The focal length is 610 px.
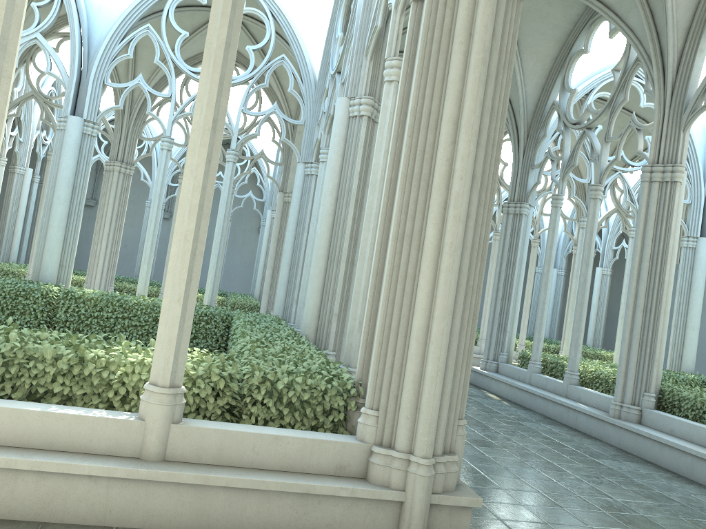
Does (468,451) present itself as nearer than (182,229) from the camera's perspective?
No

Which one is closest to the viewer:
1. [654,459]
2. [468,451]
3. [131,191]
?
[468,451]

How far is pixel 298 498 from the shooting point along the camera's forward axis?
12.4ft

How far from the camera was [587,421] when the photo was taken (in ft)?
30.3

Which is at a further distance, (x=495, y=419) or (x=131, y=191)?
(x=131, y=191)

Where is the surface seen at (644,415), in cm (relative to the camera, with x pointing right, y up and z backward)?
(404, -210, -849)

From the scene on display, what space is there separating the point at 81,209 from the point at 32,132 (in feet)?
34.9

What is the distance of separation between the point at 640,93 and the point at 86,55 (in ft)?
39.4

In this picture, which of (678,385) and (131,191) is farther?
(131,191)

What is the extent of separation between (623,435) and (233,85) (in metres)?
9.36

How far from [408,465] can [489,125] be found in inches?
92.3

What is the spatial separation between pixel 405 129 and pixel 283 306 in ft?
26.8

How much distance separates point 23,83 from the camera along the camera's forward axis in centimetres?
1889

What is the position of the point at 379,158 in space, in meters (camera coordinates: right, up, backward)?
(0.28, 1.11, -6.39)

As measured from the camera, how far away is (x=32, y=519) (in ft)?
11.4

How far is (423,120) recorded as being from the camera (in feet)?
13.6

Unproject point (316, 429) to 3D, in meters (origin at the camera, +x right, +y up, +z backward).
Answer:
(-0.27, -1.22, -4.53)

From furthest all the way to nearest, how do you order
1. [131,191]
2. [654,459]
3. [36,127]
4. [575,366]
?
[131,191], [36,127], [575,366], [654,459]

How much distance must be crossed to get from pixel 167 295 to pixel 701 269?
1375cm

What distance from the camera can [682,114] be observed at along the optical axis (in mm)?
8835

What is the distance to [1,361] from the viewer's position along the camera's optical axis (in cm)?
395

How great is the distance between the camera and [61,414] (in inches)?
144

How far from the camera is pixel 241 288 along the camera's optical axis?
29.2 meters
